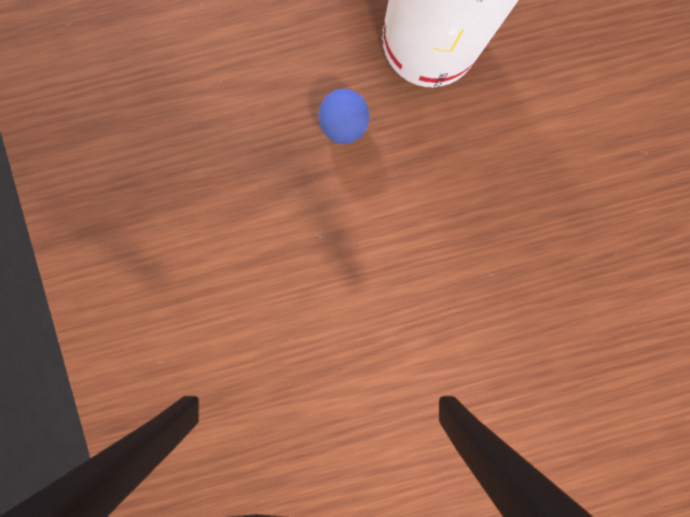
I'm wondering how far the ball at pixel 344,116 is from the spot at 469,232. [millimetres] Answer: 127
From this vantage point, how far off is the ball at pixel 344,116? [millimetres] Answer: 217
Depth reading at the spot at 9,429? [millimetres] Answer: 1070
